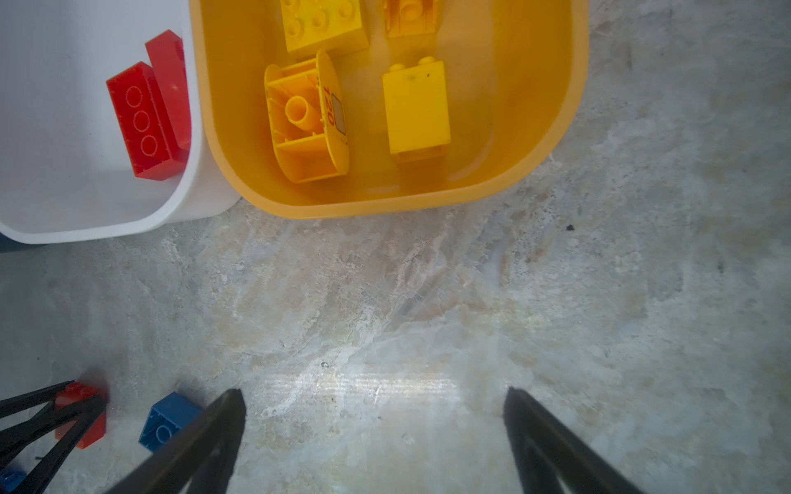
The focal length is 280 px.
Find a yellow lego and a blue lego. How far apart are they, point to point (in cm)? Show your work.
Yellow lego: at (415, 93), depth ≈ 14.3 cm
Blue lego: at (174, 412), depth ≈ 20.6 cm
Offset in the image plane ≈ 25.5 cm
Depth offset = 20.6 − 14.3 = 6.3 cm
Straight-line distance = √(offset in the image plane² + depth offset²) = √(25.5² + 6.3²) = 26.3 cm
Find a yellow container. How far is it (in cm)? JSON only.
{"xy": [512, 48], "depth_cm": 15.1}
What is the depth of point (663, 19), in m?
0.15
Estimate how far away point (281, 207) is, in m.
0.13
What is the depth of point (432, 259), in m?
0.18
